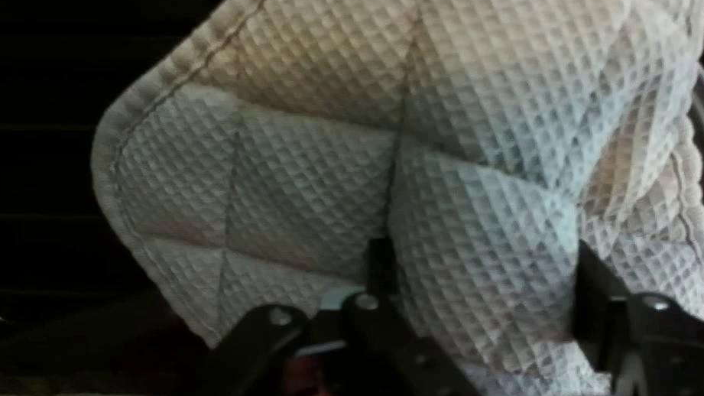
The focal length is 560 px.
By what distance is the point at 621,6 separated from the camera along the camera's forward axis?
0.458ft

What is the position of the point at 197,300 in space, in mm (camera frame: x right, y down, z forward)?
(-50, 33, 182)

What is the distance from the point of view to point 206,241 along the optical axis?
180 millimetres

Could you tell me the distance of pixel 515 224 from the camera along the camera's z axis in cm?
14.0

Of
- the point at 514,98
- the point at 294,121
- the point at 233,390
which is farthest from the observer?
the point at 294,121

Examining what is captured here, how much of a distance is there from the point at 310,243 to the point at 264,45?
0.191 feet

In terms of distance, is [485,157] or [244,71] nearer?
[485,157]

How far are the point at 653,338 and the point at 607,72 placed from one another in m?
0.069

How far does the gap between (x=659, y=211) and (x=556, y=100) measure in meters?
0.048

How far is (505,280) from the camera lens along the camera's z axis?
14.1 cm

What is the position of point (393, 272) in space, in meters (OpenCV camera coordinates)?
(0.011, 0.020, 0.148)

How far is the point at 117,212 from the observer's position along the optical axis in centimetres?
18.7

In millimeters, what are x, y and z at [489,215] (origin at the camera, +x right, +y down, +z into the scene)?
(35, 5, 140)

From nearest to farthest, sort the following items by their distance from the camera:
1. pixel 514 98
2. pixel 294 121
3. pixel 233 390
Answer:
pixel 233 390, pixel 514 98, pixel 294 121

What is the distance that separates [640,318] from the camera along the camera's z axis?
11.7 cm

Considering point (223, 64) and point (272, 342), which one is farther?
point (223, 64)

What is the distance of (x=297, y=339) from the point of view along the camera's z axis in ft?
0.368

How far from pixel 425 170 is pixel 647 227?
67mm

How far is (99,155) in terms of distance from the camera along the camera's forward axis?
0.183 meters

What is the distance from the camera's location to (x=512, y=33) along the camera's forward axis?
140mm

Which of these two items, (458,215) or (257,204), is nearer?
(458,215)

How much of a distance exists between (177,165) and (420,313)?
8.7 centimetres

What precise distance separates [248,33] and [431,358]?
0.357ft
